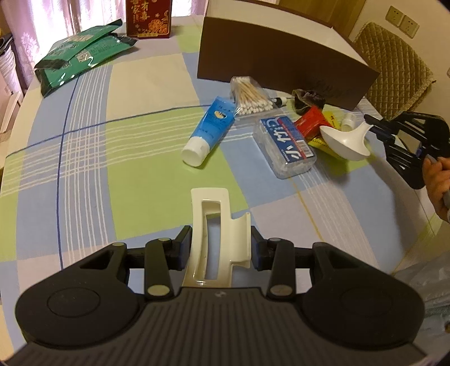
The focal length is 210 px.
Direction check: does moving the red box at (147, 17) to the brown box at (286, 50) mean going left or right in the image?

right

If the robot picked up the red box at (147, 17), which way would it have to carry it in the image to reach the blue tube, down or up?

down

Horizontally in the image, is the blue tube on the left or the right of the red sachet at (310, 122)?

left

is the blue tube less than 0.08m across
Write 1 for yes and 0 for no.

1

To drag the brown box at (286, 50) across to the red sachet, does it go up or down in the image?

down

